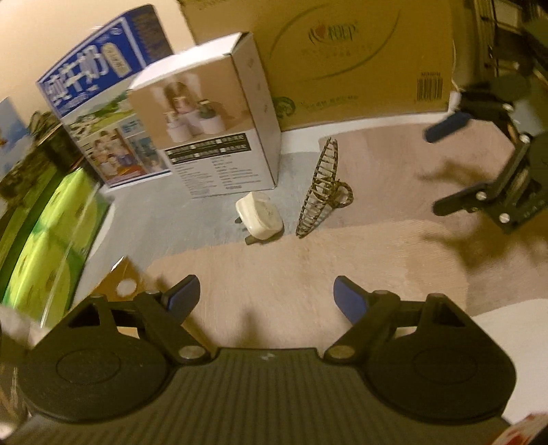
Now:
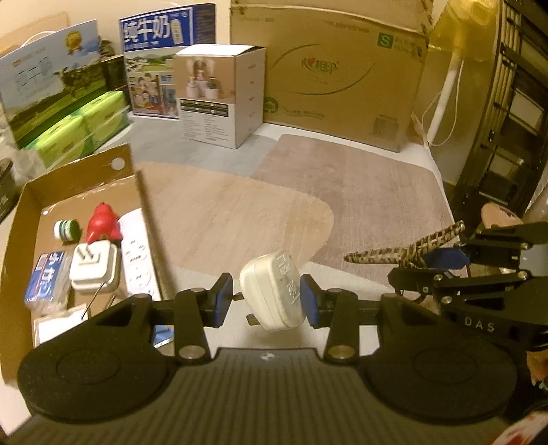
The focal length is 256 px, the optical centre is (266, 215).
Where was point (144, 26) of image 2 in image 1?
[70, 74]
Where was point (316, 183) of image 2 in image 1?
[408, 198]
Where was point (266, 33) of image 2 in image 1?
[242, 12]
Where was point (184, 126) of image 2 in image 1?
[186, 183]
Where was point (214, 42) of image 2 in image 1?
[172, 53]
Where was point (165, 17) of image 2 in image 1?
[92, 48]
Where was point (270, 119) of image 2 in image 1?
[290, 125]
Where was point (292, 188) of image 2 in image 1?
[388, 220]
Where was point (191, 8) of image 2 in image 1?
[122, 18]
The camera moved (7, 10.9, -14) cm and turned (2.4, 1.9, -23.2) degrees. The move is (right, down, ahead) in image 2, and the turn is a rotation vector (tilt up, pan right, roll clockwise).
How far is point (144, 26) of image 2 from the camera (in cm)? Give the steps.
Same point in image 1: (70, 74)
Lens distortion: too large to triangulate
Depth by eye: about 40.1 cm
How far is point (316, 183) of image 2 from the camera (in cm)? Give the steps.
Same point in image 1: (408, 198)
Lens distortion: too large to triangulate
Depth by eye: about 41.4 cm
